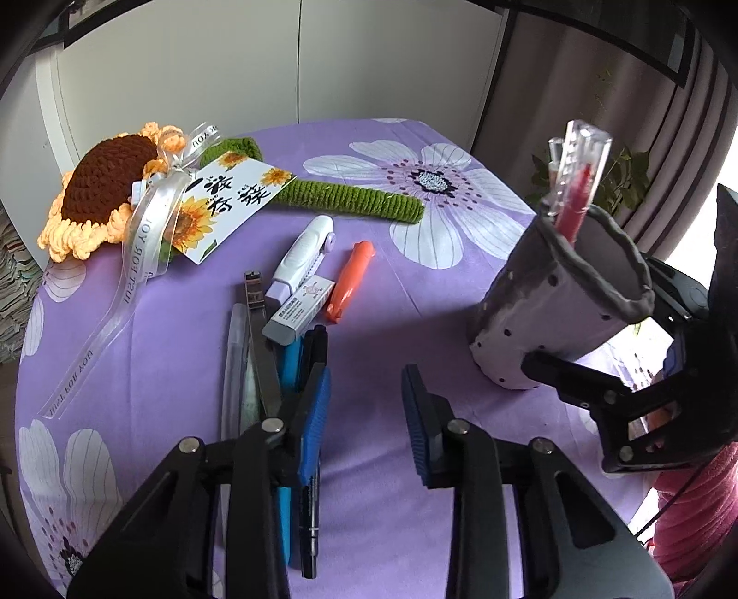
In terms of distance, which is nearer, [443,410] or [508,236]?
[443,410]

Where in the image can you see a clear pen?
(234, 360)

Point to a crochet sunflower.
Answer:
[105, 184]

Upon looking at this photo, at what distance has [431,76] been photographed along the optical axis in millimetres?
524

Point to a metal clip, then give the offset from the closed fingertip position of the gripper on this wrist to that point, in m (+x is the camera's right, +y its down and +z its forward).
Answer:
[258, 332], offset (-0.061, -0.018, 0.014)

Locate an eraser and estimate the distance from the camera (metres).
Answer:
(299, 312), 0.149 metres

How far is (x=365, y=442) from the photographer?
129 millimetres

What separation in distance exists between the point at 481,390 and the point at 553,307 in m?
0.075

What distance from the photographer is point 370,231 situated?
0.723ft

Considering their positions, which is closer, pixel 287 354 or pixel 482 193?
pixel 287 354

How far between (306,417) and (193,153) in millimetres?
269

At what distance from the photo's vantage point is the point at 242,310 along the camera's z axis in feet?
0.519

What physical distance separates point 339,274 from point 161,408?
14.4 cm

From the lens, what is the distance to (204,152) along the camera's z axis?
0.215 metres

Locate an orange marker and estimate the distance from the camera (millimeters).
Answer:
[353, 278], 178 millimeters

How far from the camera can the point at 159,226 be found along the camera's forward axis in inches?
5.81

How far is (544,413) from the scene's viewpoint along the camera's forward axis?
0.143 meters

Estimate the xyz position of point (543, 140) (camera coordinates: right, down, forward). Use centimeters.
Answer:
(46.3, -42.9, 56.2)

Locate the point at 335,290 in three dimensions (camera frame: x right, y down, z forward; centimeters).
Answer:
(-2.2, -0.7, 17.3)

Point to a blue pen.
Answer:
(288, 360)

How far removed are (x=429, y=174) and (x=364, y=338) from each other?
21.4 centimetres

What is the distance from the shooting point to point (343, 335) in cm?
16.3

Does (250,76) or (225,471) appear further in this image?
(250,76)
